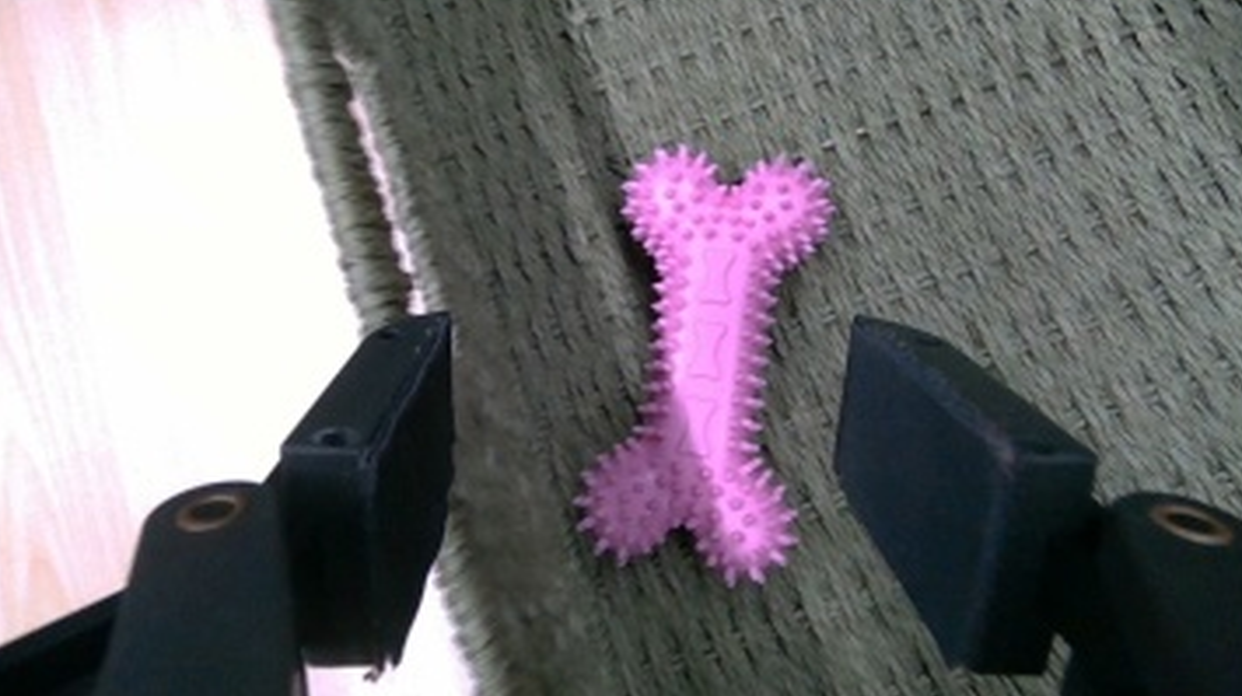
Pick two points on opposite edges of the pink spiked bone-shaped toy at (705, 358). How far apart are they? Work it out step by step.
Physical span ≈ 9.3 cm
Edges: (686, 527), (726, 187)
Span in pixels = √((726 - 686)² + (527 - 187)²) = 342 px
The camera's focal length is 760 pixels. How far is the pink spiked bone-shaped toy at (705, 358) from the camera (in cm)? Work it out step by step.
Depth = focal length × physical span / span in pixels = 760 × 9.3 / 342 = 20.7 cm
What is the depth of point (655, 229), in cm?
21.5
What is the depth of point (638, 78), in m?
0.252
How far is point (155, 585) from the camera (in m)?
0.058
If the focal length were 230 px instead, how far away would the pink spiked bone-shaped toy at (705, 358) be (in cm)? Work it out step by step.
Depth = focal length × physical span / span in pixels = 230 × 9.3 / 342 = 6.3 cm
